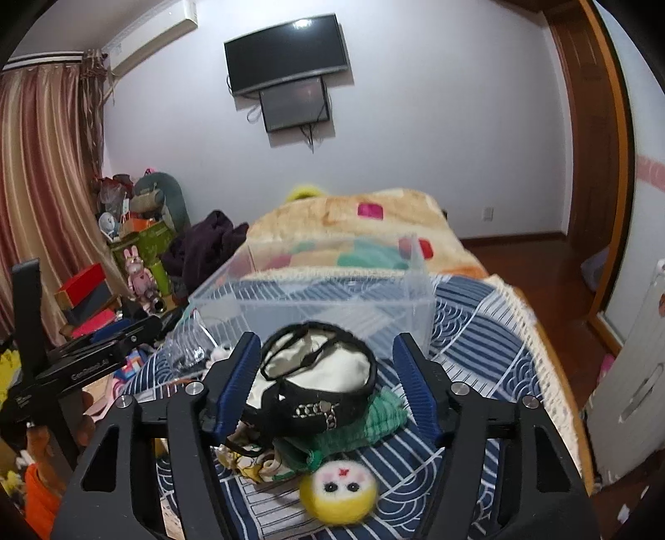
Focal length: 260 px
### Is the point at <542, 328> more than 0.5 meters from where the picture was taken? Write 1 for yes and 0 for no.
0

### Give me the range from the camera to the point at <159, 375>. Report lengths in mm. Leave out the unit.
253

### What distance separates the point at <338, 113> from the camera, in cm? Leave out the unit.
130.4

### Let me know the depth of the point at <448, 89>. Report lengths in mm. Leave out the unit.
1136

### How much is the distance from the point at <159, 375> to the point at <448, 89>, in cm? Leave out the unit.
182.2

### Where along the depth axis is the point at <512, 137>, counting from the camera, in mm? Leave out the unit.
1207

